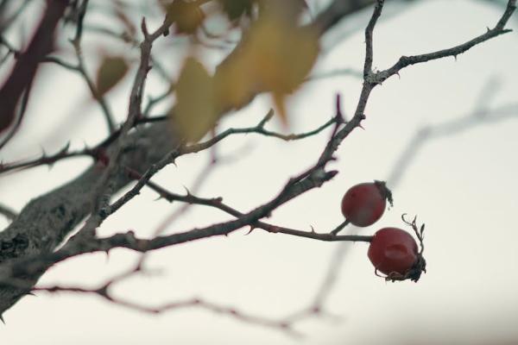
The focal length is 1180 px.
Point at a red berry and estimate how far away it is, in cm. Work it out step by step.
Location: (393, 251)
Edge pixels: (372, 238), (413, 266)
Apparent size = √((413 - 372)² + (266 - 238)²) = 50 px
Real size ≈ 1.7 cm
Distance = focal length × real size / apparent size = 1180 × 1.7 / 50 = 40.1 cm
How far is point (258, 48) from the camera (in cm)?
24.0
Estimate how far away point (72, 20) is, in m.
0.462
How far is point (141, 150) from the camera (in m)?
0.540
